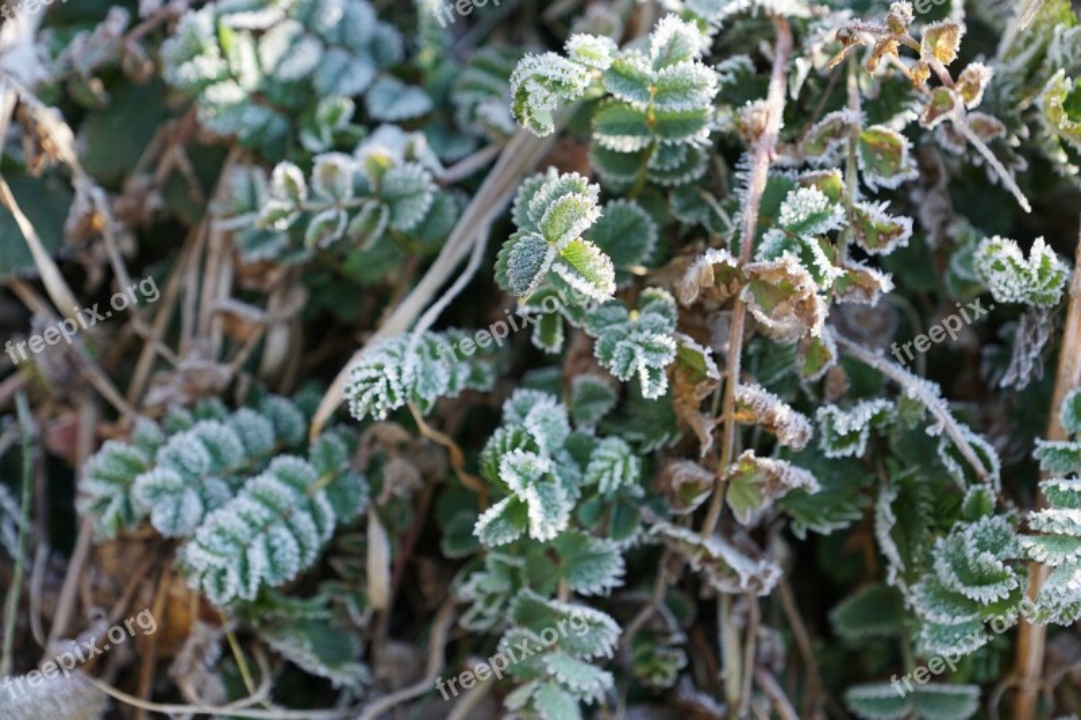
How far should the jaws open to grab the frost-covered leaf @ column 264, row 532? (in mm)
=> ~31 mm
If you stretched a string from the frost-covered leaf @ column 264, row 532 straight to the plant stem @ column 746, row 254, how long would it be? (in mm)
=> ~172 mm
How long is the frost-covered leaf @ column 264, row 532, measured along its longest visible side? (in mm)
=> ~60 mm
